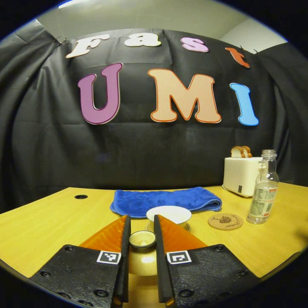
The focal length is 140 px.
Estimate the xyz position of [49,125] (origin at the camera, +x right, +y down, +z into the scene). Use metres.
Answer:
(-0.533, -0.171, 0.540)

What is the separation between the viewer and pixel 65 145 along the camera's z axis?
56.8 cm

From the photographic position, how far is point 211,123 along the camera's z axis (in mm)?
602

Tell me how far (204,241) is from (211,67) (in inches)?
35.95

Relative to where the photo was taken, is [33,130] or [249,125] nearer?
[33,130]

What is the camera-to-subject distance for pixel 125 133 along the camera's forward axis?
0.580 m

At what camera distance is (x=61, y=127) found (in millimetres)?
561

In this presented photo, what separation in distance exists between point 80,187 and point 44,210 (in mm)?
316

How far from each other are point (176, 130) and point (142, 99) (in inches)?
8.79

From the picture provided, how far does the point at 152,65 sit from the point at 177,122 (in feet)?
1.254

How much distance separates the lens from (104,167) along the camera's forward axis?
59.3 cm

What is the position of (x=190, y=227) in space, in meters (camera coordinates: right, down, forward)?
(0.090, 0.190, 0.268)

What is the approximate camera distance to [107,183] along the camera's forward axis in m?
0.601

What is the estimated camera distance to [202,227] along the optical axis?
0.858 ft

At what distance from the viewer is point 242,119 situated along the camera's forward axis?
60.8 centimetres

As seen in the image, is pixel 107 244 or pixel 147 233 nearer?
pixel 107 244

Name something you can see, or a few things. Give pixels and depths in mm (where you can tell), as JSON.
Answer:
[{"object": "glossy teacup lid", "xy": [142, 256]}, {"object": "open teacup", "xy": [142, 239], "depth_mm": 98}]
